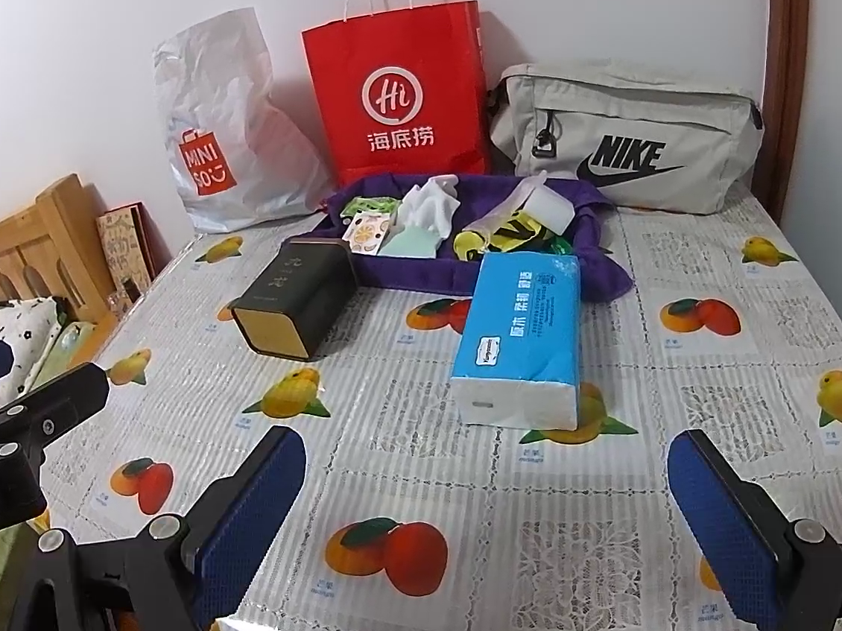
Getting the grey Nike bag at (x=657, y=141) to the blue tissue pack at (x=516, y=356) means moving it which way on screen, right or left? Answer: left
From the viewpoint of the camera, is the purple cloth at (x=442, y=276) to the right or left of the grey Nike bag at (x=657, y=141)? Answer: left
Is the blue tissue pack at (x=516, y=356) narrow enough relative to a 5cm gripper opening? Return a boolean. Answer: false
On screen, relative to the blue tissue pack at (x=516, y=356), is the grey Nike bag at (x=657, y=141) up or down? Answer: up
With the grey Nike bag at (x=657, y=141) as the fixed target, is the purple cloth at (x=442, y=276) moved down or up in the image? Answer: up
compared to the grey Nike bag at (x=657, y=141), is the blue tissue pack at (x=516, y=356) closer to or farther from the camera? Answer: closer
